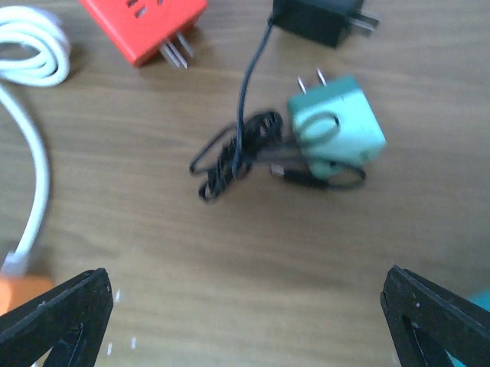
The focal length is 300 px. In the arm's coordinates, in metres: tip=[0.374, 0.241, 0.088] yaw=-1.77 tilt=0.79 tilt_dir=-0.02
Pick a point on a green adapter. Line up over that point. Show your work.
Green adapter: pixel (335, 126)
Going straight down, the gripper lands at: (273, 285)
Gap right in the image ~ 0.038 m
Gap up in the image ~ 0.078 m
Image right, in the arm's axes = (cos(yaw), sin(yaw)) = (cos(-1.77), sin(-1.77)) = (-0.198, -0.980)
Image up, in the arm's axes = (-sin(yaw), cos(yaw)) = (0.980, -0.198)
Move = gap right * image right + gap up * image up = 0.038 * (-0.198, -0.980) + 0.078 * (0.980, -0.198) = (0.069, -0.053) m
Target = tip + move = (0.374, 0.241) + (0.069, -0.053) = (0.443, 0.188) m
Length of the move = sqrt(0.069**2 + (-0.053)**2) = 0.087 m
Lined up to begin with (within 0.02 m)? 0.087 >= 0.02, so no
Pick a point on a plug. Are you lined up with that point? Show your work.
Plug: pixel (325, 22)
Going straight down, the gripper lands at: (273, 285)
Gap right in the image ~ 0.041 m
Gap up in the image ~ 0.152 m
Image right, in the arm's axes = (cos(yaw), sin(yaw)) = (cos(-1.77), sin(-1.77)) = (-0.198, -0.980)
Image up, in the arm's axes = (-sin(yaw), cos(yaw)) = (0.980, -0.198)
Move = gap right * image right + gap up * image up = 0.041 * (-0.198, -0.980) + 0.152 * (0.980, -0.198) = (0.141, -0.070) m
Target = tip + move = (0.374, 0.241) + (0.141, -0.070) = (0.515, 0.171) m
Length of the move = sqrt(0.141**2 + (-0.070)**2) = 0.157 m
Lined up (within 0.02 m)? 0.157 >= 0.02, so no
